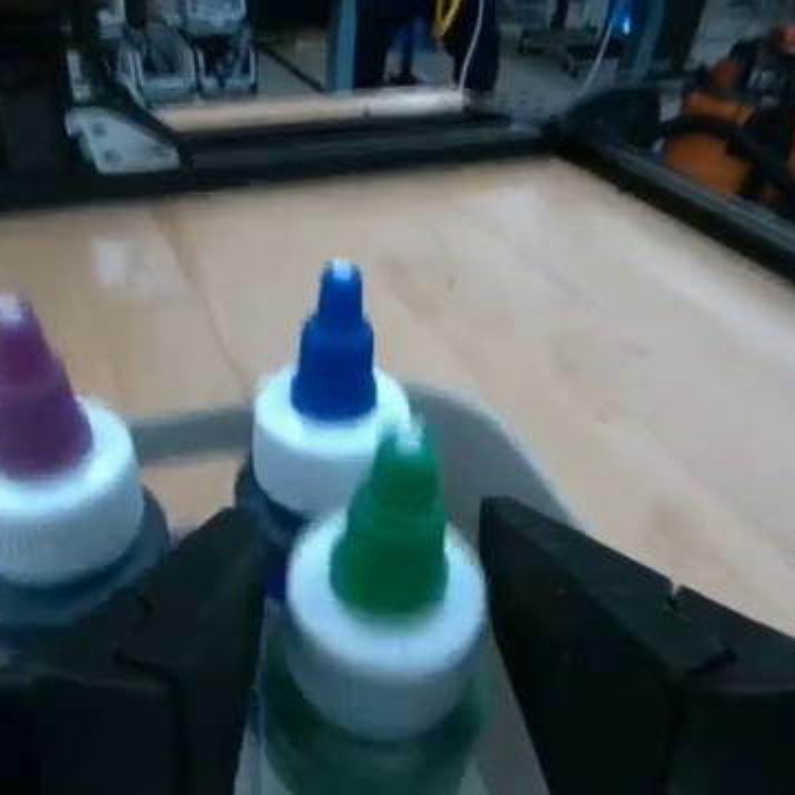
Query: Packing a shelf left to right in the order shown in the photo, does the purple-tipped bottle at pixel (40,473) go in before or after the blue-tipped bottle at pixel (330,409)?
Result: Before
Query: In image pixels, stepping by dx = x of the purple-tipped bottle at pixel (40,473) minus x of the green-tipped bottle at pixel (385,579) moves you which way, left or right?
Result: Left
